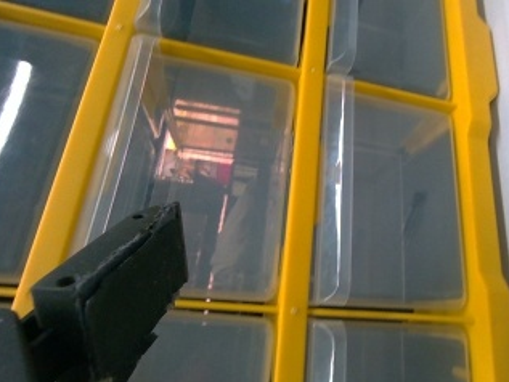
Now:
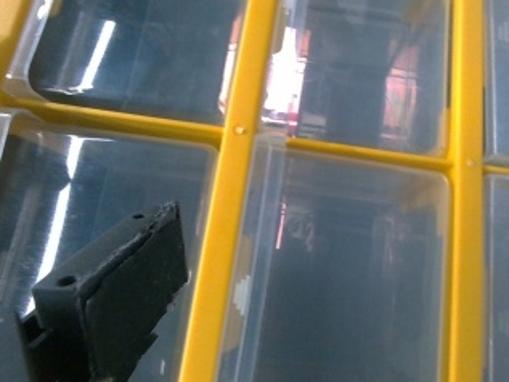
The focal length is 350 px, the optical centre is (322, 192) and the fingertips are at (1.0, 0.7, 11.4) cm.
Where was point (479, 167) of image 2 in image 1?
[303, 312]
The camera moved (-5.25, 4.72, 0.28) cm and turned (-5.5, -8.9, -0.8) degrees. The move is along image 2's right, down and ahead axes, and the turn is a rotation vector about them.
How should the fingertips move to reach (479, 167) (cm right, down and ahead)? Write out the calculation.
In image 1: (303, 312)
Lens distortion: small
With the camera's turn undone = (303, 312) rotated by (5.5, 8.9, 0.8) degrees = (356, 276)
Parallax in x = 356 − 479 = -123 px
Pixels from centre = 356 − 322 = 34 px
Depth = (focal length × move right − pixels from centre × move ahead) ÷ parallax = (350 × (-5.25) − 34 × 0.28) ÷ (-123) = (-1837.5 − 9.52) ÷ (-123) = -1847.02 ÷ (-123) = 15.0 cm
Right of the camera = (x − centre x) × depth ÷ focal length = (479 − 322) × 15.0 ÷ 350 = 6.7 cm
Down from the camera = (y − centre y) × depth ÷ focal length = (167 − 192) × 15.0 ÷ 350 = -1.1 cm
From the fingertips = (right, down, depth) − fingertips = (6.7, -1.1, 15.0) − (1.0, 0.7, 11.4) = (5.7, -1.8, 3.6) cm
If I closed now, would that point be between the fingertips? no
